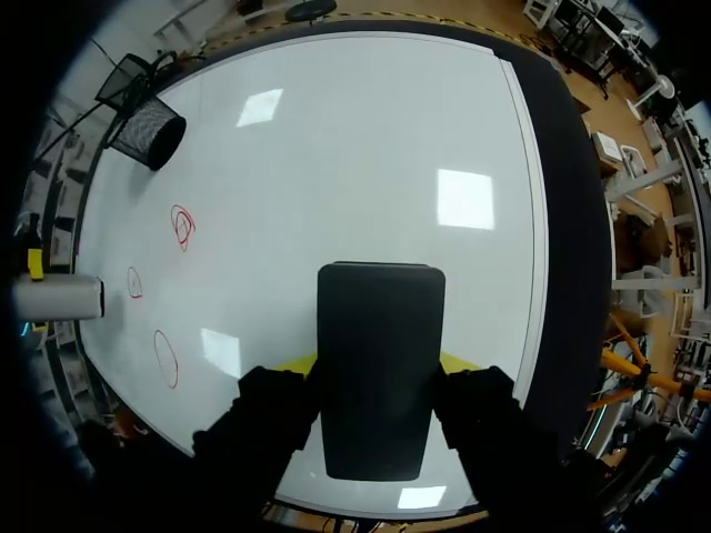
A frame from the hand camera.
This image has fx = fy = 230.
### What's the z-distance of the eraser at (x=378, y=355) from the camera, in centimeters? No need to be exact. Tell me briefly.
The eraser at (x=378, y=355) appears at a camera distance of 9cm.

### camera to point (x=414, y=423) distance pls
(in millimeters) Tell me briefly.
The distance from the camera to point (x=414, y=423) is 86mm.

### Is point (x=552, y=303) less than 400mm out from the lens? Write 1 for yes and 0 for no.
1

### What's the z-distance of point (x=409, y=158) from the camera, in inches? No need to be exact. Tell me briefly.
The distance between the lens and point (x=409, y=158) is 7in.

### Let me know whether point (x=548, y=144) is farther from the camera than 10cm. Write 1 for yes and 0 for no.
1

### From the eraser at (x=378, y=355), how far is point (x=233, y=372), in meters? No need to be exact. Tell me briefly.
The direct distance between the eraser at (x=378, y=355) and point (x=233, y=372) works out to 0.16m.

